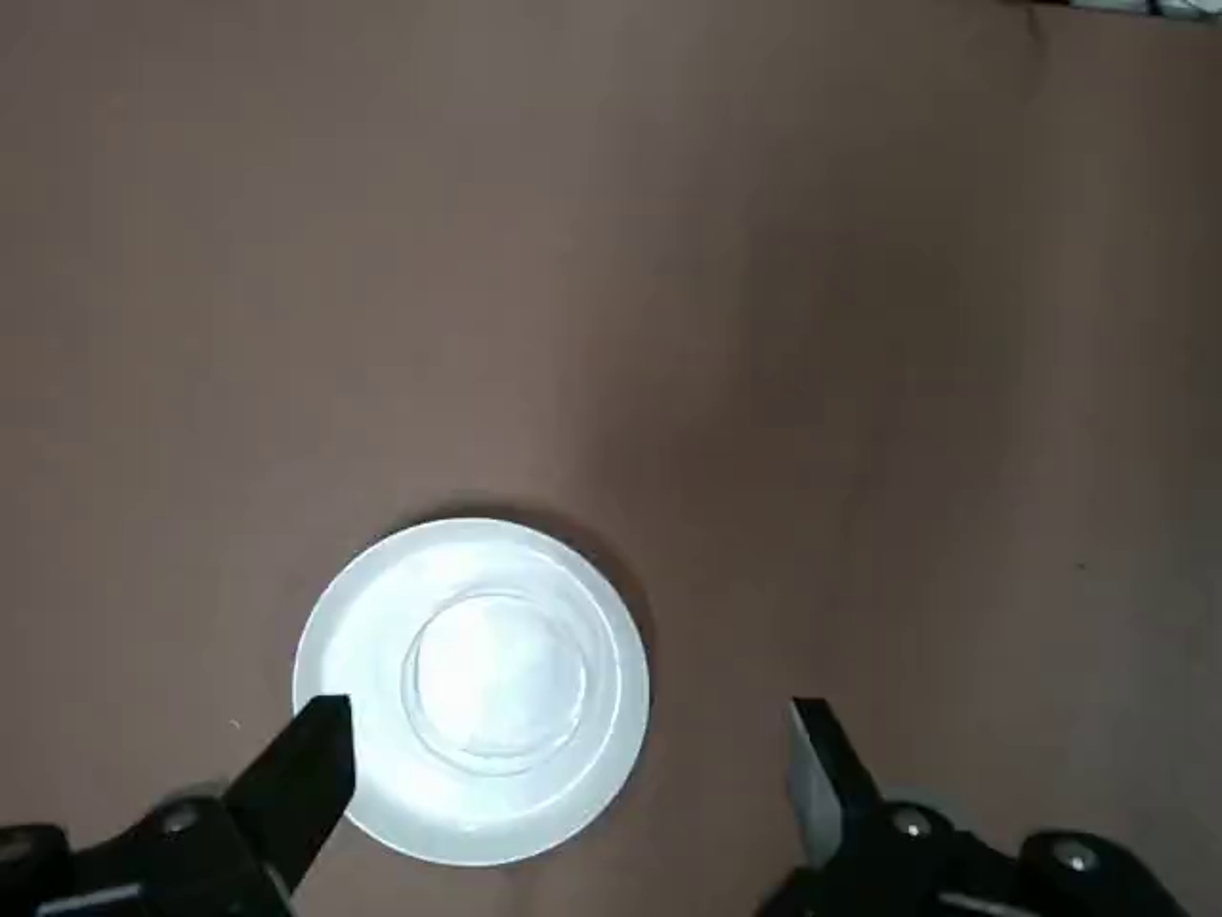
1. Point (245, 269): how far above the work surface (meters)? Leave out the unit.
0.000
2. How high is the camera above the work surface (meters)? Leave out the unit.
0.395
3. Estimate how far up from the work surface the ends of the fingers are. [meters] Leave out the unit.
0.241
